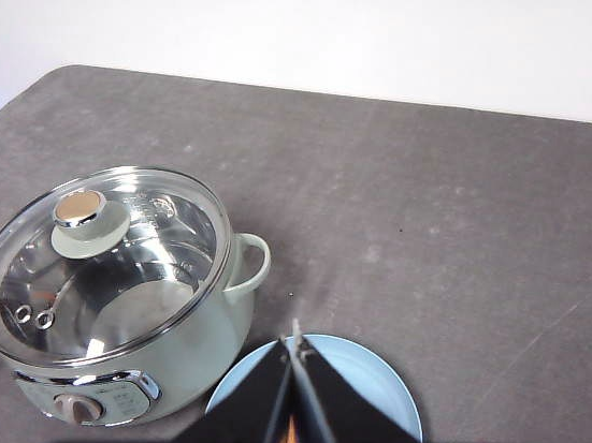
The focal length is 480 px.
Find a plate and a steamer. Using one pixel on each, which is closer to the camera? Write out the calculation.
Plate: pixel (376, 387), depth ≈ 47.4 cm
Steamer: pixel (125, 355), depth ≈ 38.2 cm
Comparison: 38.2 < 47.4
Closer: steamer
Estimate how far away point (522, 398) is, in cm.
46.0
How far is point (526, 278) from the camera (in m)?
0.548
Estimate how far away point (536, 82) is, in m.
0.711
